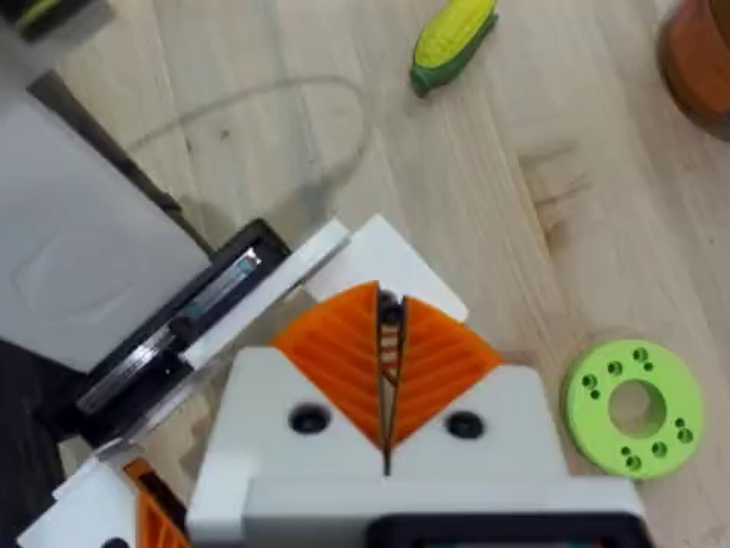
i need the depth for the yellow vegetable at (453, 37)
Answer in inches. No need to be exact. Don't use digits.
fifteen inches
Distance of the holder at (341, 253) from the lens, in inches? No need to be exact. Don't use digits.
eight inches
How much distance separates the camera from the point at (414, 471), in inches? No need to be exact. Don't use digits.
five inches
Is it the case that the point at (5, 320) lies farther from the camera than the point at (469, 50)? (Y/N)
N
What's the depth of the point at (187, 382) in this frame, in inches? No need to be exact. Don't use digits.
eight inches
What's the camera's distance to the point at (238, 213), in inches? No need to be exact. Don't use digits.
sixteen inches
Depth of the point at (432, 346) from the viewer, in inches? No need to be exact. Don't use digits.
seven inches
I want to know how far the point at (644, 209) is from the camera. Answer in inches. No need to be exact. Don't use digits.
sixteen inches
